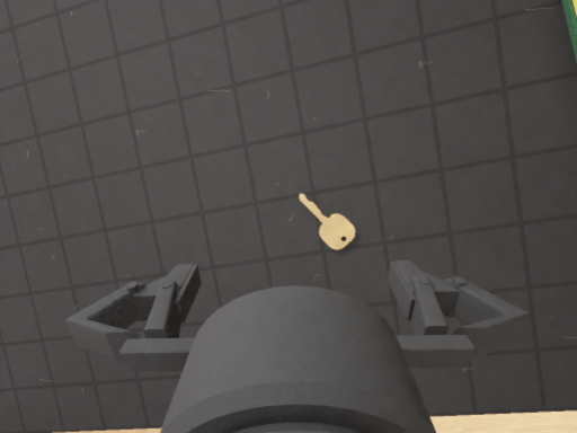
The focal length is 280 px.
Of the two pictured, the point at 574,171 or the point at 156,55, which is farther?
the point at 156,55

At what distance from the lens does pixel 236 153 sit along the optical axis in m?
0.224

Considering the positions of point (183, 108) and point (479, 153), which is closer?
point (479, 153)

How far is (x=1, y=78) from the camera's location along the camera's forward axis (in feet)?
0.821

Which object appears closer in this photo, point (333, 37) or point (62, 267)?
point (333, 37)

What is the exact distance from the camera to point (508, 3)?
186 millimetres

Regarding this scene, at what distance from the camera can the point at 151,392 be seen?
0.256 m

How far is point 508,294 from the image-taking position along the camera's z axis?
20.2cm

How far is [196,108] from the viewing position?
225 mm

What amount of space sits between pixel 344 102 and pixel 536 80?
0.417ft

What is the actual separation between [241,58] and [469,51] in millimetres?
162

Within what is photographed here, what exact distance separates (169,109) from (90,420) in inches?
11.83

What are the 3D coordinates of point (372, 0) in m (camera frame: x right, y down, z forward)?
(0.060, -0.153, 0.199)

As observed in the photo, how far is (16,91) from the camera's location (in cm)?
24.9

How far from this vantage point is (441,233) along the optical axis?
20.6cm

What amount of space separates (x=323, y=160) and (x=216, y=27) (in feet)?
0.435

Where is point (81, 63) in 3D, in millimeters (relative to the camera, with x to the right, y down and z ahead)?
(-175, -129, 237)
